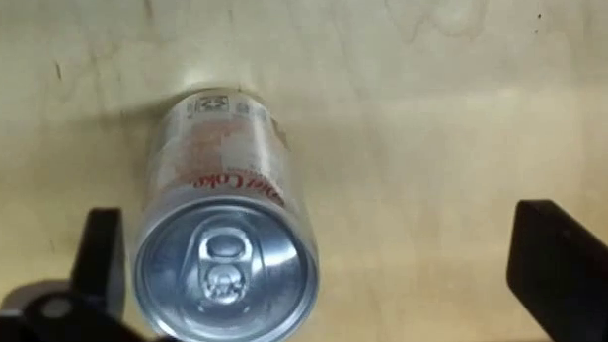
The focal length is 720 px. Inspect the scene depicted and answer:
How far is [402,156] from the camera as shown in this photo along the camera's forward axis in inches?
12.34

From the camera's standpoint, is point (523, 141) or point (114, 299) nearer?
point (114, 299)

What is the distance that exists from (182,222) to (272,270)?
30 millimetres

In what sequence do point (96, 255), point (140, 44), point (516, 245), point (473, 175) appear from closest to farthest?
point (96, 255)
point (516, 245)
point (140, 44)
point (473, 175)

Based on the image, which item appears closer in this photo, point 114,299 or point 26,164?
point 114,299

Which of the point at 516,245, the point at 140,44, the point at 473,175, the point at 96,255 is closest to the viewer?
the point at 96,255

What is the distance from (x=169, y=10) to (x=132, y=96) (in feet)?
0.126

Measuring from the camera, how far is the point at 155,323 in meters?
0.208

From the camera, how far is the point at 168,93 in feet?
0.956

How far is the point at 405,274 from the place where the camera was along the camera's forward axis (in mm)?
332

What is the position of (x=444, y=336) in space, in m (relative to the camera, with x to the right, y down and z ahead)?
(0.062, 0.075, 0.345)

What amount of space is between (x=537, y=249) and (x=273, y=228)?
2.79 inches

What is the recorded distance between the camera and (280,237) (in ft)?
0.673

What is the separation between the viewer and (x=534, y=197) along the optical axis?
0.328 meters

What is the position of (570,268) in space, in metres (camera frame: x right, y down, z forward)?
(0.049, 0.018, 0.147)

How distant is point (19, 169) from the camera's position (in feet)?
0.968

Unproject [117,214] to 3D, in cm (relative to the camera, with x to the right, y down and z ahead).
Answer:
(-3.9, 0.9, 14.9)

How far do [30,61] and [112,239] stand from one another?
17.1cm

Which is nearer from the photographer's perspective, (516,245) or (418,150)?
(516,245)

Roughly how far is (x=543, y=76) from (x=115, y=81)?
171 mm

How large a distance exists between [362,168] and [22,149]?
144 mm

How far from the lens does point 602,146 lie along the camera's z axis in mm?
323

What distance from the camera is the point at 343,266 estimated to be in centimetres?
32.7
